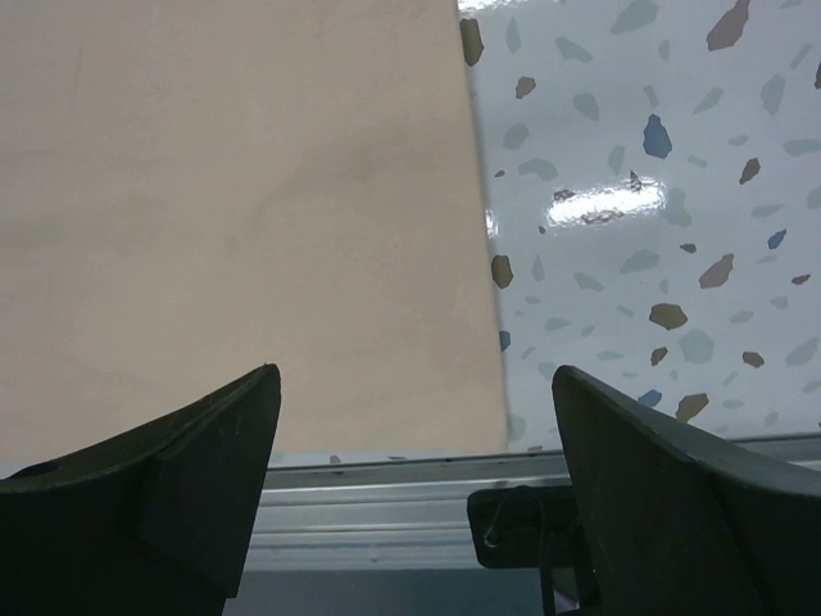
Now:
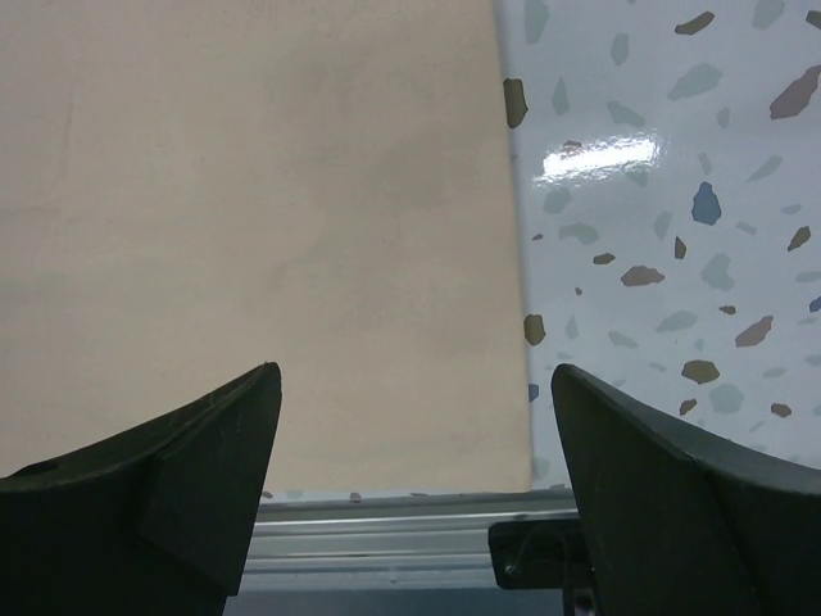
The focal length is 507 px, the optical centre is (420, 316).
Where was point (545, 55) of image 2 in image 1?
out of view
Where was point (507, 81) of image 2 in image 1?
[463, 21]
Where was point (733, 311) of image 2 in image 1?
[693, 249]
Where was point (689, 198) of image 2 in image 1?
[640, 131]
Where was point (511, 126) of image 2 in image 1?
[469, 64]
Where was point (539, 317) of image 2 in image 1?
[505, 258]
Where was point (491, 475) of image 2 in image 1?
[468, 434]
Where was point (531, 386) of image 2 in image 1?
[502, 334]
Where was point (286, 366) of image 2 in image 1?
[267, 312]
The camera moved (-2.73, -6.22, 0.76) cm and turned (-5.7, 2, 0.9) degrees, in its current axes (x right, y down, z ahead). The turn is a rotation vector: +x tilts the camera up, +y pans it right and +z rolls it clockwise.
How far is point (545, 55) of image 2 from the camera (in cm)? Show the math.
Match in image 1: out of view, so can't triangulate
Depth by eye: about 20.9 cm
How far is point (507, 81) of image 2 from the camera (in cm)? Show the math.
Match in image 1: (463, 21)
Lens distortion: small
Without the rotation = (463, 21) rotated by (5.7, -2, -0.9) degrees = (442, -51)
Disparity in y = -51 - 81 = -132 px
Pixels from centre = -51 - 316 = -367 px
Depth = (focal length * move down - pixels from centre * move ahead) / disparity = (507 * (-6.22) - (-367) * 0.76) / (-132) = (-3153.54 - (-278.92)) / (-132) = -2874.62 / (-132) = 21.8 cm
